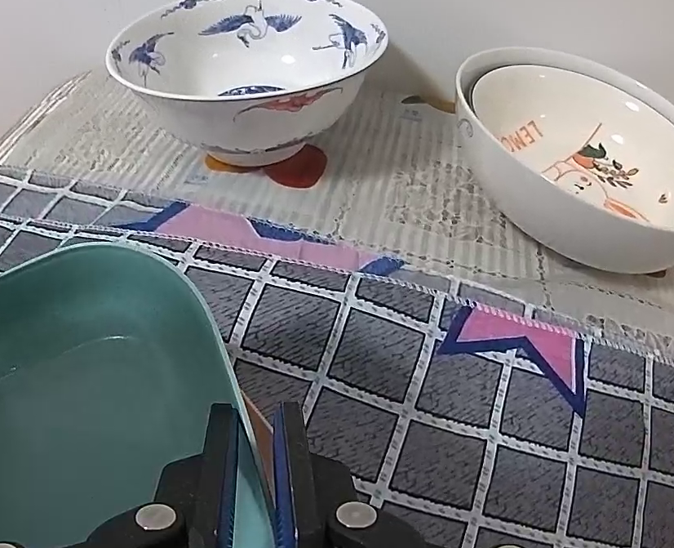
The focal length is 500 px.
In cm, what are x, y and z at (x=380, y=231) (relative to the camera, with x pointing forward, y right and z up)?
(29.4, 2.6, 2.5)

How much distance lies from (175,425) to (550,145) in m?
0.325

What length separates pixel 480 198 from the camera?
324 mm

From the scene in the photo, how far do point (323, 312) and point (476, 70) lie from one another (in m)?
0.204

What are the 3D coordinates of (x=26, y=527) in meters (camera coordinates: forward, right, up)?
(0.124, -0.097, -0.083)

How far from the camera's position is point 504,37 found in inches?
13.88

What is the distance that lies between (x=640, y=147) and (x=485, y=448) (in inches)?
10.45

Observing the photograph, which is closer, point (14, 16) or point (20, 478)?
point (20, 478)

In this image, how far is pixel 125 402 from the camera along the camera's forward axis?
0.141 meters

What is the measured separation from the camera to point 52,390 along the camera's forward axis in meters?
0.143

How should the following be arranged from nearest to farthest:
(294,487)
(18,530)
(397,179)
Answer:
(294,487) → (18,530) → (397,179)

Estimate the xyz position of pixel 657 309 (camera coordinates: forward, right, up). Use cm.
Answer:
(26.1, 19.7, -1.9)

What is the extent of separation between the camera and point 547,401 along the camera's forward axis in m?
0.224

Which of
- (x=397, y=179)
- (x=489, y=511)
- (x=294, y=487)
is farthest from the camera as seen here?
(x=397, y=179)

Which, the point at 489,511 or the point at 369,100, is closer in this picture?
the point at 489,511

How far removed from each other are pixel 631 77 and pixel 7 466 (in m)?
0.470

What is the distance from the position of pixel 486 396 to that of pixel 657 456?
0.101 m

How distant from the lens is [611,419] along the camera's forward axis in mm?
217

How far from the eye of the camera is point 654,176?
313 mm

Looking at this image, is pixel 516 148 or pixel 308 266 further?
pixel 516 148

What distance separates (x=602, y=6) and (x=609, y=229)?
214 millimetres

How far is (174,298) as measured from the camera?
0.472ft

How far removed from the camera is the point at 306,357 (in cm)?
23.1
